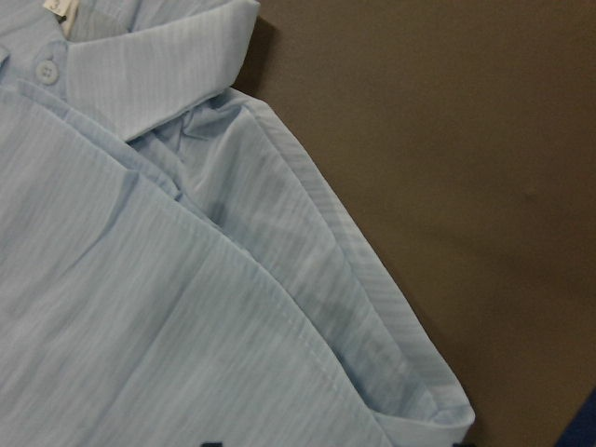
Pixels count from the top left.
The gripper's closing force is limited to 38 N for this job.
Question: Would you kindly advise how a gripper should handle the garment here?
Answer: Please pinch the fabric gently at an edge and move it slowly so that it doesn't crease or come unfolded.

Question: Distance from camera: which is greater, the spot at pixel (535, 372) or the shirt at (187, 278)?
Answer: The shirt at (187, 278).

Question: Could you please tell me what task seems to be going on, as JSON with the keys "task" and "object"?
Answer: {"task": "folding or handling a garment", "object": "light blue shirt"}

Question: Which is closer to where the photo was taken from, the spot at pixel (155, 288) or the spot at pixel (572, 258)?
Answer: The spot at pixel (572, 258).

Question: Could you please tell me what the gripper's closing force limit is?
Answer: The gripper's closing force is limited to 38 N.

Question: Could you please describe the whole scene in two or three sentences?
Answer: A light blue, finely striped shirt with a collar and a button lies on a plain brown surface, filling the left and lower parts of the view. One sleeve appears to be folded along its side. A dark blue patch shows at the lower right edge, and small dark shapes show at the bottom edge.

